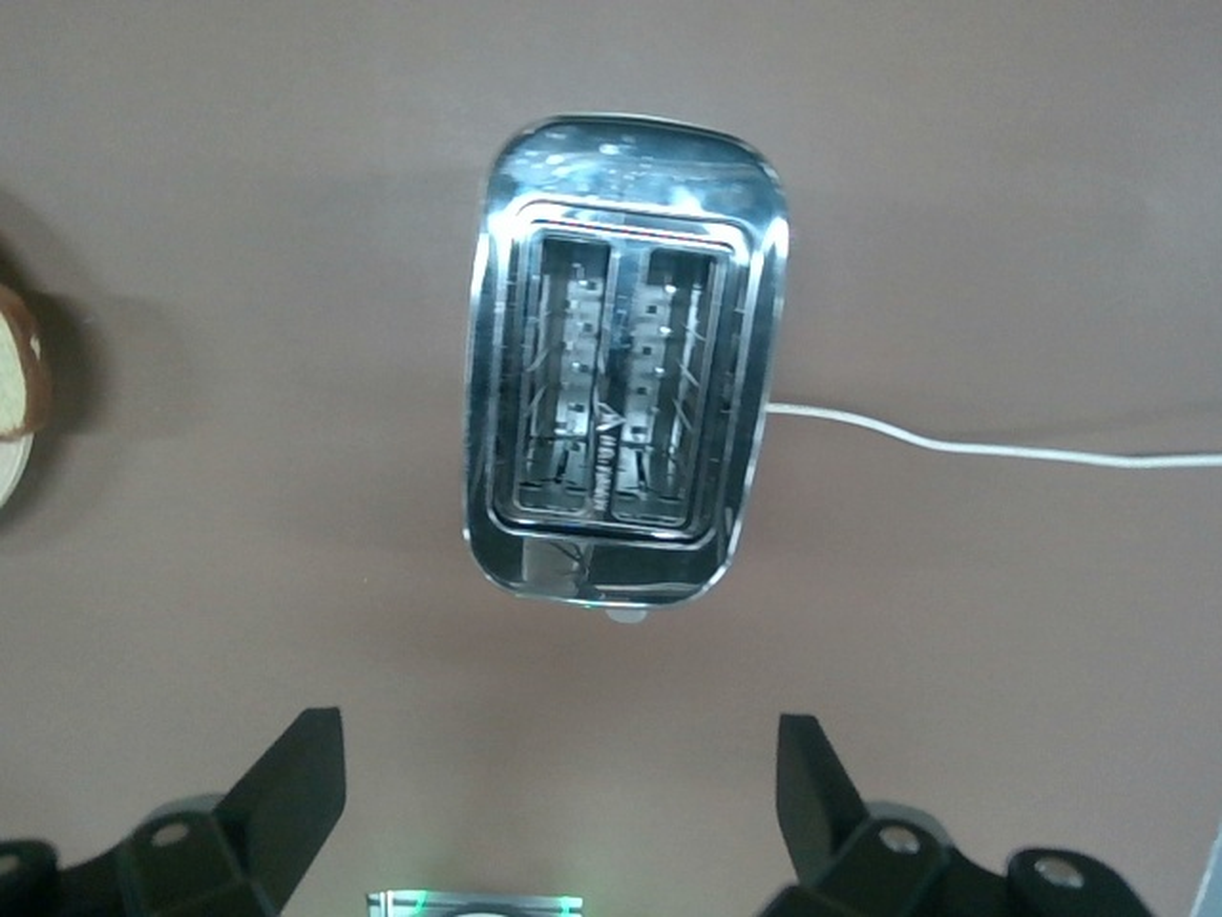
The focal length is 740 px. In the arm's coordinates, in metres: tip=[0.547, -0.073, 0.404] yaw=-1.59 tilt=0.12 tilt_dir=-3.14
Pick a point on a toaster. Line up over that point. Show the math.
Toaster: pixel (621, 449)
Going straight down, the gripper lands at: (588, 473)
Error right in the picture ≈ 0.017 m
Error up in the picture ≈ 0.011 m
Picture right, in the arm's axes = (cos(yaw), sin(yaw)) = (cos(-1.59), sin(-1.59)) = (-0.019, -1.000)
Picture up, in the arm's axes = (-sin(yaw), cos(yaw)) = (1.000, -0.019)
Move = error right × picture right + error up × picture up = 0.017 × (-0.019, -1.000) + 0.011 × (1.000, -0.019) = (0.011, -0.017) m
Goal = tip + move = (0.547, -0.073) + (0.011, -0.017) = (0.558, -0.090) m
Distance to move = √(0.011² + (-0.017)²) = 0.02025 m
Lined up to begin with (within 0.02 m)? 0.02025 ≥ 0.02, so no
